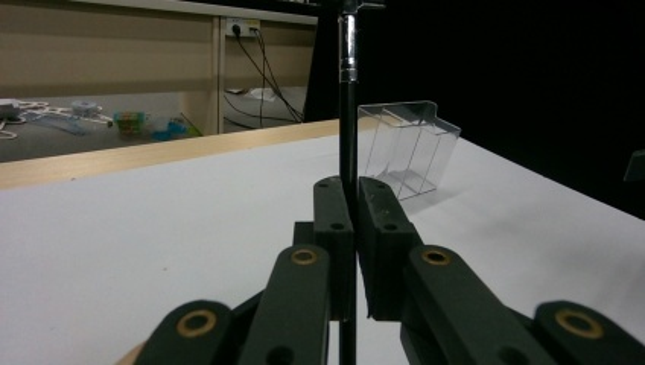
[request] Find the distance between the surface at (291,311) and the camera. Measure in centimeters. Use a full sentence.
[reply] From the viewpoint of this photo, the surface at (291,311) is 4.9 centimeters away.
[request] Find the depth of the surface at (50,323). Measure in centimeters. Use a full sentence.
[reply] Looking through the camera, the surface at (50,323) is about 20.4 centimeters away.
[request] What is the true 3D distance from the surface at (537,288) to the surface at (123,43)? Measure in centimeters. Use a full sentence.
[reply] The actual distance between the surface at (537,288) and the surface at (123,43) is close to 154.8 centimeters.
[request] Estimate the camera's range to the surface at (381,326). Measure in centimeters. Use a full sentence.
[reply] The camera is separated from the surface at (381,326) by 24.4 centimeters.
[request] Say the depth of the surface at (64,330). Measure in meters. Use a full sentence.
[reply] Seen from the camera, the surface at (64,330) lies at a depth of 0.202 meters.
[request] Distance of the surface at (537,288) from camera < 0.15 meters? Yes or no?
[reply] No.
